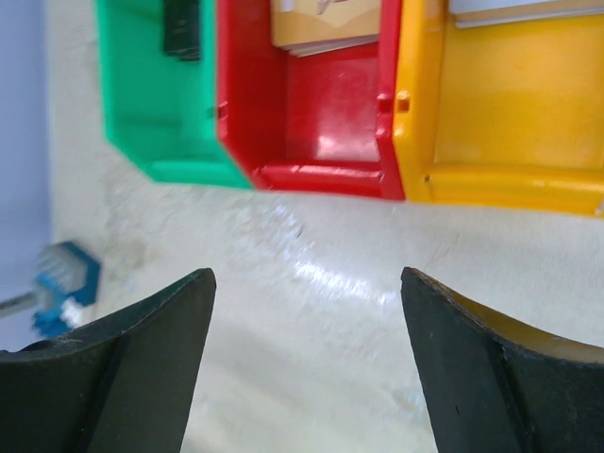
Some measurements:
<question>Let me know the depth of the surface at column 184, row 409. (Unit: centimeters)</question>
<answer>Estimated at 11.5 centimeters.</answer>
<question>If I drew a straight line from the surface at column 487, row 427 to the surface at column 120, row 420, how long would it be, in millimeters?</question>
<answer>Around 77 millimeters, point to point.</answer>
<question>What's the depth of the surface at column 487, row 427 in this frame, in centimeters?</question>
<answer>The surface at column 487, row 427 sits about 7.7 centimeters away.</answer>
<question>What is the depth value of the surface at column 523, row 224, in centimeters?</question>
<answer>The surface at column 523, row 224 sits about 24.6 centimeters away.</answer>
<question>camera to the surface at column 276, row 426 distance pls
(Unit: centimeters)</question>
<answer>37.6 centimeters.</answer>
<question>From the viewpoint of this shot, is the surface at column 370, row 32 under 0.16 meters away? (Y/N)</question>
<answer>N</answer>
